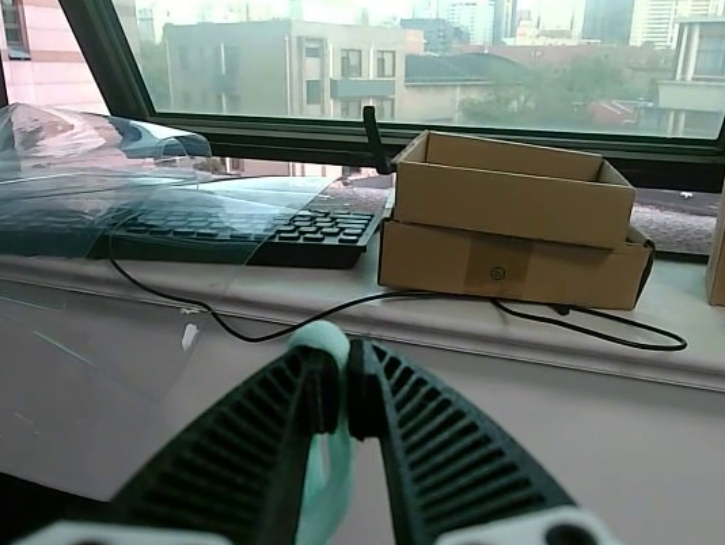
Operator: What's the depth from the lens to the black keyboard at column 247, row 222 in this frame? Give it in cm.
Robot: roughly 46.2 cm
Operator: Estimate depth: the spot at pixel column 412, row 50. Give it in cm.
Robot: roughly 64.1 cm
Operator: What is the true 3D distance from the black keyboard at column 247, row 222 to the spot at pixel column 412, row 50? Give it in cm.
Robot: roughly 30.0 cm
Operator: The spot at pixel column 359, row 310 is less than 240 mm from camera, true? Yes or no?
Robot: no
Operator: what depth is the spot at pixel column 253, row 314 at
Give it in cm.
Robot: roughly 41.2 cm
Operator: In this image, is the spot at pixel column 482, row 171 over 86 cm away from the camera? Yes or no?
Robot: no
